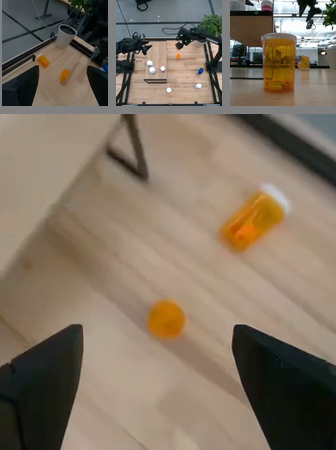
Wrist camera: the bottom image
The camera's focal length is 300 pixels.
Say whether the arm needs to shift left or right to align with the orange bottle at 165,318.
right
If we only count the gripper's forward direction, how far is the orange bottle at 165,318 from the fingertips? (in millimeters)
185
